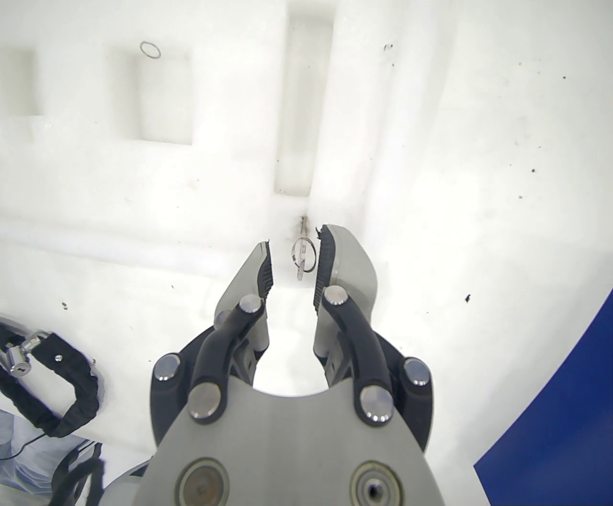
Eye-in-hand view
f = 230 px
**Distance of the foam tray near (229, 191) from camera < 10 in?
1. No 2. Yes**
2.

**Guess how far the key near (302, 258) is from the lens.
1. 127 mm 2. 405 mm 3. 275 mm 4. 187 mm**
4.

